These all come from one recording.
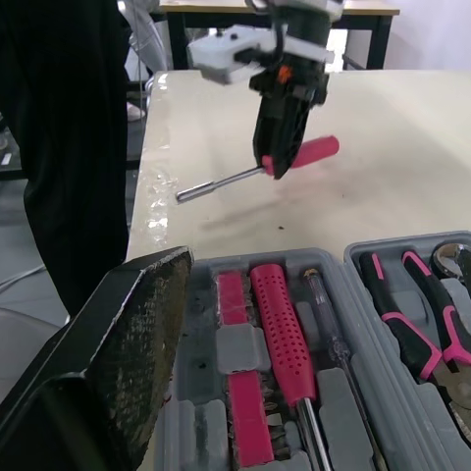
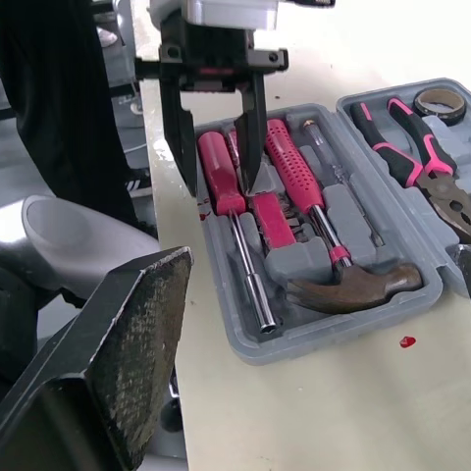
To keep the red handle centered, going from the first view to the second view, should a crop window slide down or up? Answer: up
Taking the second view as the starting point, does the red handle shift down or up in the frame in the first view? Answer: down
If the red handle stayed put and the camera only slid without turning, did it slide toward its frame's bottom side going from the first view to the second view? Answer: yes
